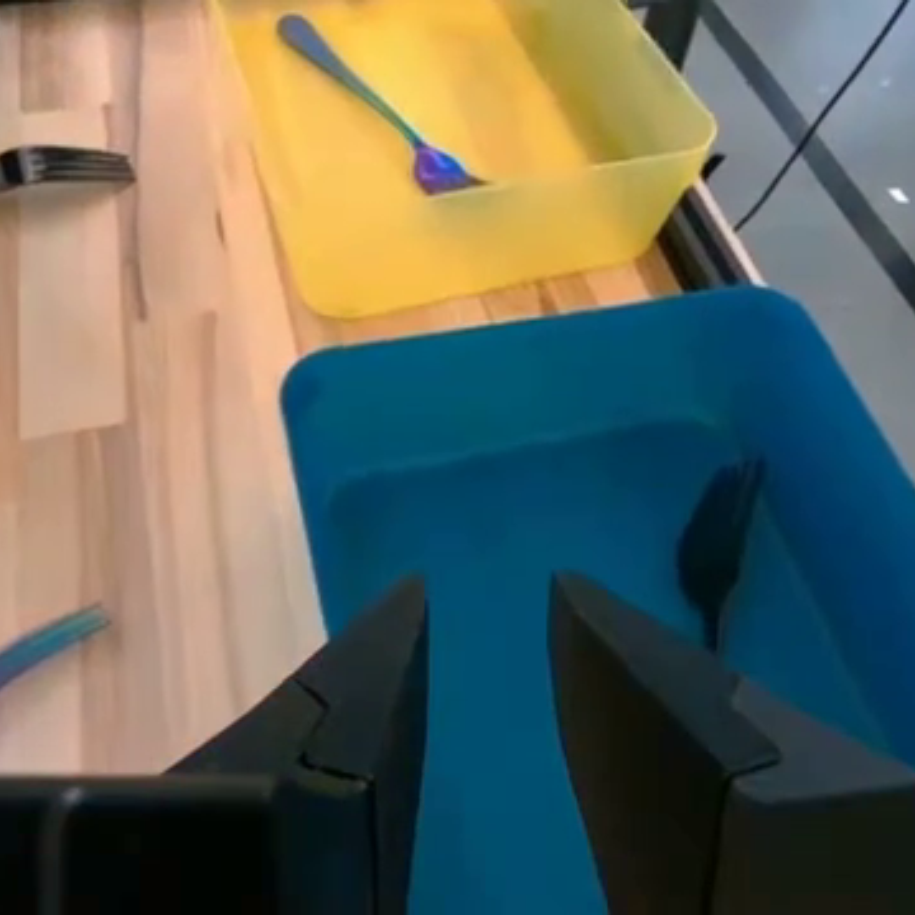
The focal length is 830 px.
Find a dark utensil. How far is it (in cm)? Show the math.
Pixel: (715, 532)
Endpoints: (679, 541), (741, 556)
Size in the image = sqrt((741 - 679)**2 + (556 - 541)**2) = 64 px
Physical size ~ 2.3 cm
Depth = focal length * physical size / size in the image = 830 * 2.3 / 64 = 29.8 cm
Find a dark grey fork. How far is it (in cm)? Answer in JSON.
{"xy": [26, 166], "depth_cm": 39.2}
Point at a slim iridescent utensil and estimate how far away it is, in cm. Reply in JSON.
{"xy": [438, 174], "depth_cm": 41.0}
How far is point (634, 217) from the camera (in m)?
0.361
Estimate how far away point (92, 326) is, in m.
0.353
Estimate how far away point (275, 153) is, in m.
0.398
